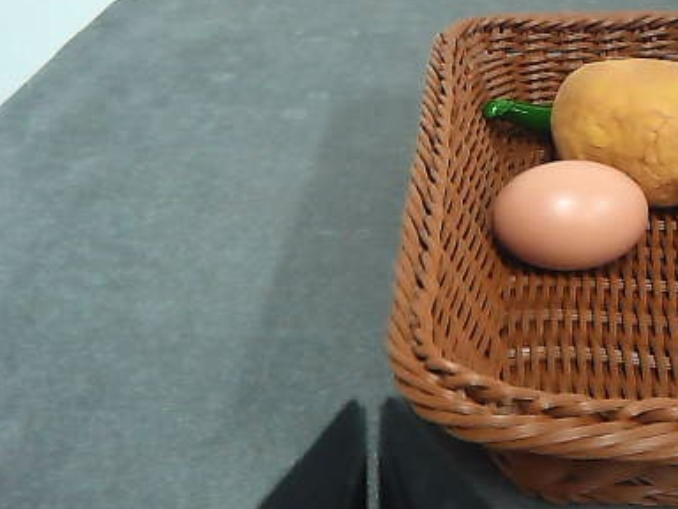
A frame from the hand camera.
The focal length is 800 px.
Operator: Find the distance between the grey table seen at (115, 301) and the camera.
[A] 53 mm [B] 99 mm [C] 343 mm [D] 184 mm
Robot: C
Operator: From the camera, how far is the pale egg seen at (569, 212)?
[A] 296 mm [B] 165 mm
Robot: A
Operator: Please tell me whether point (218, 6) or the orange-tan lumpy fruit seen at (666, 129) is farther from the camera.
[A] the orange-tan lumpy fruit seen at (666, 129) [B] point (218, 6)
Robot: B
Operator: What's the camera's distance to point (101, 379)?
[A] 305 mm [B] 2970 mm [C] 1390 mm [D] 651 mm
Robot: A
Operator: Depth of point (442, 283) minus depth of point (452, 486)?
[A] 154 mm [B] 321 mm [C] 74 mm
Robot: A
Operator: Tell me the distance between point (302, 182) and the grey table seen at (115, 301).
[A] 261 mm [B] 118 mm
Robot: B
